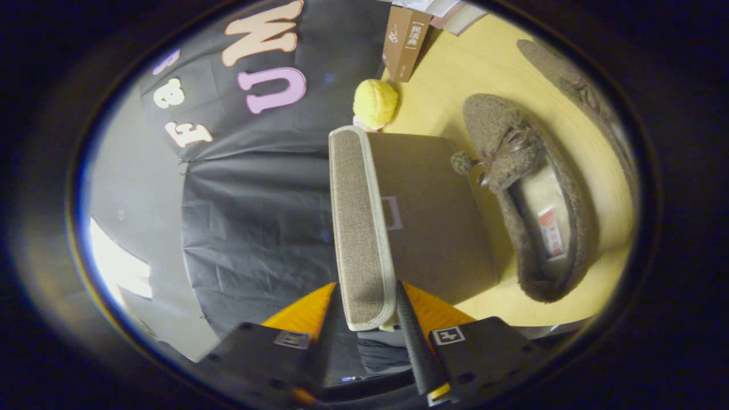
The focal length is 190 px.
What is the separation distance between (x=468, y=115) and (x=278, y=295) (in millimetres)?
1169

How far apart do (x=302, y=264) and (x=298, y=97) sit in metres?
0.997

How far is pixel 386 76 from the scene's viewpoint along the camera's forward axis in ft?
1.578

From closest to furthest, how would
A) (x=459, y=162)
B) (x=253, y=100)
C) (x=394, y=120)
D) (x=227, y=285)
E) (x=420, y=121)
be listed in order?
(x=459, y=162) → (x=420, y=121) → (x=394, y=120) → (x=253, y=100) → (x=227, y=285)

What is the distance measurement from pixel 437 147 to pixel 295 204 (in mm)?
951

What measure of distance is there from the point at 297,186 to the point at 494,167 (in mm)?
1086

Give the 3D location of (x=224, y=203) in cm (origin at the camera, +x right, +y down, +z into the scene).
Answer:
(-93.2, -6.9, 93.9)

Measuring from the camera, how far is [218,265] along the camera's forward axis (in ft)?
2.748

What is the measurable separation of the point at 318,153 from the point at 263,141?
1.181 ft

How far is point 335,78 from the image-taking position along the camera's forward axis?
596 mm

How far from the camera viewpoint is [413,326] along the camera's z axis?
0.251ft

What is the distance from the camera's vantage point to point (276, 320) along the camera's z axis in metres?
0.078

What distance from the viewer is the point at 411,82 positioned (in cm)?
34.4

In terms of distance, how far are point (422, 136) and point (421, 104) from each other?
165 mm

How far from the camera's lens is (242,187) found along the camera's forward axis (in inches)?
38.63

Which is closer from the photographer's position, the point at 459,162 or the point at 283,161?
the point at 459,162

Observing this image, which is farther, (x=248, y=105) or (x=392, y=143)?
(x=248, y=105)

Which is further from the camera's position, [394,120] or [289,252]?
[289,252]

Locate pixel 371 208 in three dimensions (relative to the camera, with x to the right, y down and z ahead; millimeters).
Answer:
(2, -4, 146)

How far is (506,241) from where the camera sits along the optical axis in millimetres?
193

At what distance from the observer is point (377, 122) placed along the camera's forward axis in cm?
47.2

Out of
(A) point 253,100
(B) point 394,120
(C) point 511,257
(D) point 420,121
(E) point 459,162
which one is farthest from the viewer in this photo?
(A) point 253,100

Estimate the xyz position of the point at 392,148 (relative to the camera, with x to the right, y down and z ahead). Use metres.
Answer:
(0.030, -0.092, 0.224)
